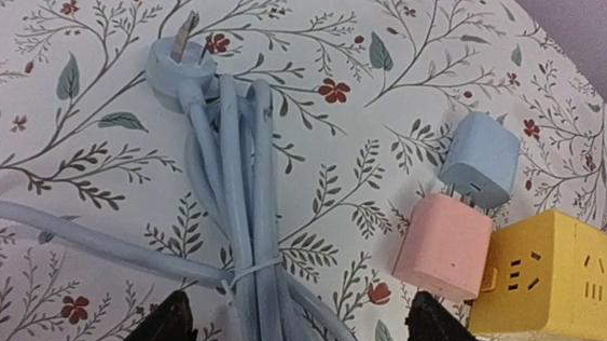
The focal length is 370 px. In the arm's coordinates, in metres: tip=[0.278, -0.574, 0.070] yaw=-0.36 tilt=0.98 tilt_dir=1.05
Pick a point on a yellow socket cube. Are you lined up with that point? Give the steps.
Yellow socket cube: pixel (546, 275)
Going straight down, the gripper lands at: (280, 315)
Gap right in the picture ≈ 0.115 m
Gap up in the picture ≈ 0.006 m
Picture right, in the arm's axes = (cos(yaw), sin(yaw)) = (cos(-0.36), sin(-0.36)) = (0.936, -0.352)
Picture up, in the arm's axes = (-sin(yaw), cos(yaw)) = (0.352, 0.936)
Move = gap right · picture right + gap up · picture up = 0.115 · (0.936, -0.352) + 0.006 · (0.352, 0.936) = (0.110, -0.035) m
Goal = tip + move = (0.278, -0.574) + (0.110, -0.035) = (0.388, -0.609) m
Length of the move = √(0.110² + (-0.035)²) = 0.115 m
Lined up (within 0.02 m)? 0.115 ≥ 0.02, so no
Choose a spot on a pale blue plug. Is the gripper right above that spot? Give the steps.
Pale blue plug: pixel (179, 69)
Going straight down, the gripper lands at: (280, 315)
Gap right in the picture ≈ -0.050 m
Gap up in the picture ≈ 0.105 m
Picture right, in the arm's axes = (cos(yaw), sin(yaw)) = (cos(-0.36), sin(-0.36)) = (0.936, -0.352)
Picture up, in the arm's axes = (-sin(yaw), cos(yaw)) = (0.352, 0.936)
Move = gap right · picture right + gap up · picture up = -0.050 · (0.936, -0.352) + 0.105 · (0.352, 0.936) = (-0.010, 0.116) m
Goal = tip + move = (0.278, -0.574) + (-0.010, 0.116) = (0.268, -0.458) m
Length of the move = √((-0.010)² + 0.116²) = 0.116 m
Lined up (within 0.02 m)? 0.116 ≥ 0.02, so no
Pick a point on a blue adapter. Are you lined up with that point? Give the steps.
Blue adapter: pixel (478, 163)
Going straight down, the gripper lands at: (280, 315)
Gap right in the picture ≈ 0.109 m
Gap up in the picture ≈ 0.073 m
Picture right, in the arm's axes = (cos(yaw), sin(yaw)) = (cos(-0.36), sin(-0.36)) = (0.936, -0.352)
Picture up, in the arm's axes = (-sin(yaw), cos(yaw)) = (0.352, 0.936)
Move = gap right · picture right + gap up · picture up = 0.109 · (0.936, -0.352) + 0.073 · (0.352, 0.936) = (0.128, 0.030) m
Goal = tip + move = (0.278, -0.574) + (0.128, 0.030) = (0.406, -0.544) m
Length of the move = √(0.128² + 0.030²) = 0.131 m
Lined up (within 0.02 m)? 0.131 ≥ 0.02, so no
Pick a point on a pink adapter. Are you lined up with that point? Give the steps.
Pink adapter: pixel (449, 243)
Going straight down, the gripper lands at: (280, 315)
Gap right in the picture ≈ 0.081 m
Gap up in the picture ≈ 0.029 m
Picture right, in the arm's axes = (cos(yaw), sin(yaw)) = (cos(-0.36), sin(-0.36)) = (0.936, -0.352)
Picture up, in the arm's axes = (-sin(yaw), cos(yaw)) = (0.352, 0.936)
Move = gap right · picture right + gap up · picture up = 0.081 · (0.936, -0.352) + 0.029 · (0.352, 0.936) = (0.086, -0.001) m
Goal = tip + move = (0.278, -0.574) + (0.086, -0.001) = (0.364, -0.575) m
Length of the move = √(0.086² + (-0.001)²) = 0.086 m
Lined up (within 0.02 m)? 0.086 ≥ 0.02, so no
